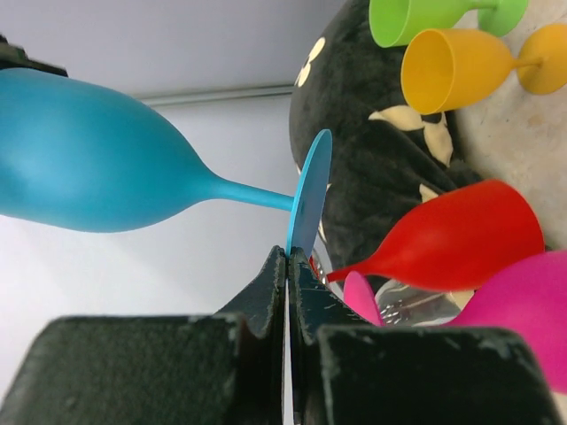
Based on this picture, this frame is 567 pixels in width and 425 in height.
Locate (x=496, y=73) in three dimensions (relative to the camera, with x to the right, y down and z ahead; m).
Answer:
(0.213, -0.143, 0.350)

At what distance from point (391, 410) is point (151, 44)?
2.791 feet

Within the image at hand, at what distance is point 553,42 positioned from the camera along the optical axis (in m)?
0.384

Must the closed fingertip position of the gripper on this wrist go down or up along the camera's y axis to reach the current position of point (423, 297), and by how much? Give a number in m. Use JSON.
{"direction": "down", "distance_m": 0.070}

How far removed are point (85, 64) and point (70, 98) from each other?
73.5 centimetres

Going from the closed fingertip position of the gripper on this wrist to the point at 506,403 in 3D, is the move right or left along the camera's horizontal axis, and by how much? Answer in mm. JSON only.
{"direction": "right", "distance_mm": 18}

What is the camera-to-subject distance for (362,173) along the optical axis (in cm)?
51.1

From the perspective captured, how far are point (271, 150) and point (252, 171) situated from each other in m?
0.082

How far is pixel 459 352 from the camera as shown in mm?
32

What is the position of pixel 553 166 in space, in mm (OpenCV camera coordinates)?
(317, -56, 410)

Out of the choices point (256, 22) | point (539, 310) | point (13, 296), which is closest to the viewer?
point (539, 310)

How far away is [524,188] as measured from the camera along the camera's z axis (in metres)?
0.448

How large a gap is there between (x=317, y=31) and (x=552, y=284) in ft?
2.616

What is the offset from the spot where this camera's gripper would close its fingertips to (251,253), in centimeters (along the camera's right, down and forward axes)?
(-8.2, 7.0, 61.1)

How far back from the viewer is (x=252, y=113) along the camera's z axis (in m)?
0.923

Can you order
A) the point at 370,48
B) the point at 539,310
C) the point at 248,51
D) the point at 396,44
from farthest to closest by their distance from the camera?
the point at 248,51 → the point at 370,48 → the point at 396,44 → the point at 539,310

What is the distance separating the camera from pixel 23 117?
5.20 inches

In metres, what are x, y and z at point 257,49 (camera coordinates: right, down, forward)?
(-0.073, -0.389, 0.817)

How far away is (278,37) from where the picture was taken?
80.3 cm

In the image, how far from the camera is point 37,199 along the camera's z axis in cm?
13.4

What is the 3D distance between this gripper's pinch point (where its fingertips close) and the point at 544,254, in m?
0.160

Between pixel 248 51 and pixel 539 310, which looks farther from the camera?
pixel 248 51

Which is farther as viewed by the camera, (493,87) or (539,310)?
(493,87)

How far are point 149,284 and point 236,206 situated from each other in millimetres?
252

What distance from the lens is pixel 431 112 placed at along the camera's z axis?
36.0 centimetres

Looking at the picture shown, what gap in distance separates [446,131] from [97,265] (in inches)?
26.89
